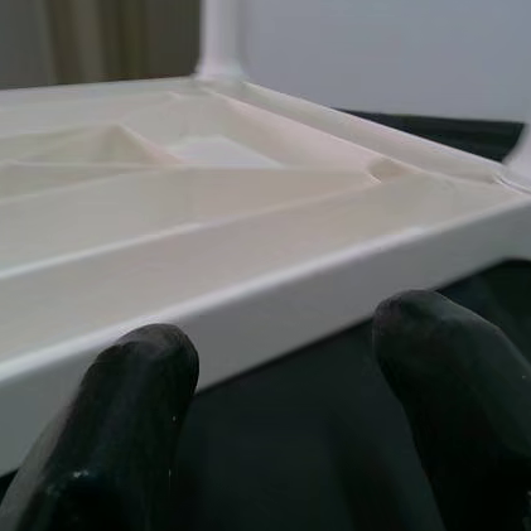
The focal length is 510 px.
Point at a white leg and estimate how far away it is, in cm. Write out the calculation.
Location: (221, 20)
Endpoints: (201, 36), (241, 36)
Size in the image = 241 − 201 = 40 px
True size ≈ 3.3 cm
Distance = focal length × true size / size in the image = 510 × 3.3 / 40 = 42.1 cm
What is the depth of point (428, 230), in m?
0.188
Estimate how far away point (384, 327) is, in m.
0.098
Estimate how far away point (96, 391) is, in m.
0.070
